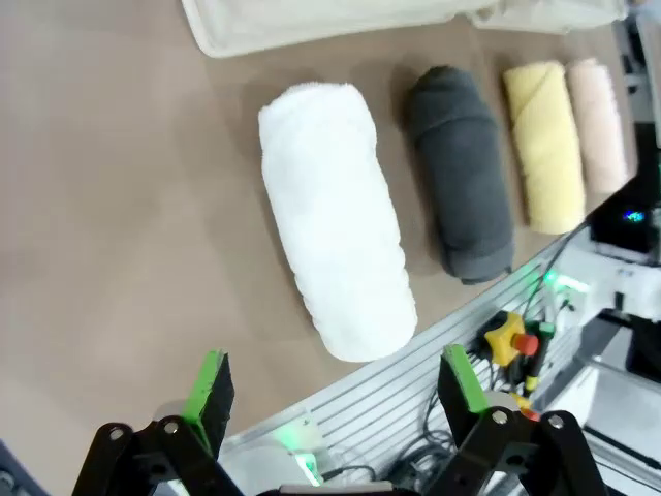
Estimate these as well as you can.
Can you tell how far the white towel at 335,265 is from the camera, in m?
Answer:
0.260 m
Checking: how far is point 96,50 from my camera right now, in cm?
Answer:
21.1 cm
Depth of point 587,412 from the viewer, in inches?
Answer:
39.8 in
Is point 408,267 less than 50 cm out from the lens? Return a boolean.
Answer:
true
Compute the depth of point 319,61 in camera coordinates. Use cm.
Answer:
29.3 cm
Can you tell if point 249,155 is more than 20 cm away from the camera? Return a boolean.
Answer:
true
